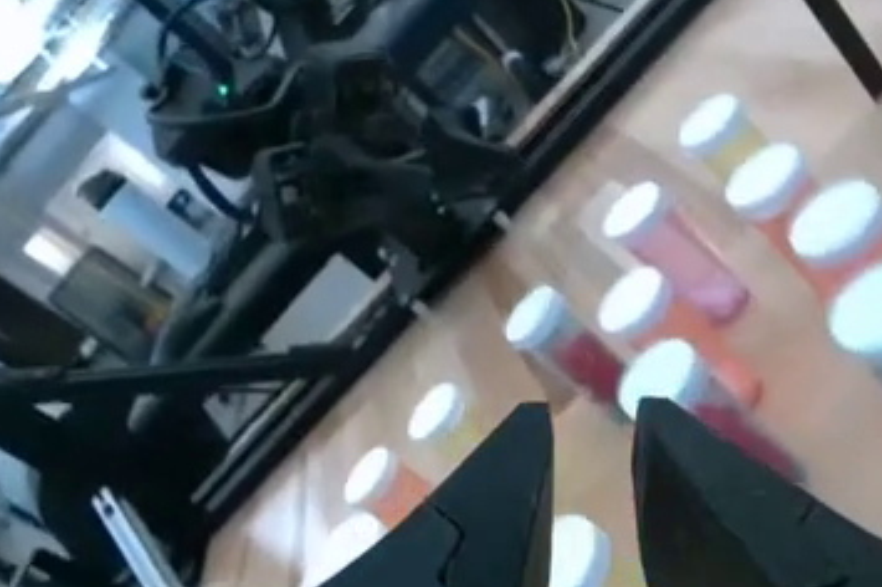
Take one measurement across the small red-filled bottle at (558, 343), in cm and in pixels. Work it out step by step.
Actual size ≈ 5.7 cm
Opposite edges: (519, 303), (615, 400)
Size in the image = √((615 − 519)² + (400 − 303)²) = 136 px
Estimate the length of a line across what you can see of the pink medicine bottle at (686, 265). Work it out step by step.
Actual size ≈ 6.8 cm
Opposite edges: (619, 198), (735, 314)
Size in the image = √((735 − 619)² + (314 − 198)²) = 164 px
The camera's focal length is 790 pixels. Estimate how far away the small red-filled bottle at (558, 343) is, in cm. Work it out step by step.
Depth = focal length × actual size / size in the image = 790 × 5.7 / 136 = 33.1 cm
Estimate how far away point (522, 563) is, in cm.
6.4
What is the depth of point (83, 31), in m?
4.018
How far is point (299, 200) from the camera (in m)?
0.502
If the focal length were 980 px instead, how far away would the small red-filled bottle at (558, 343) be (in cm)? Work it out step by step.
Depth = focal length × actual size / size in the image = 980 × 5.7 / 136 = 41.1 cm
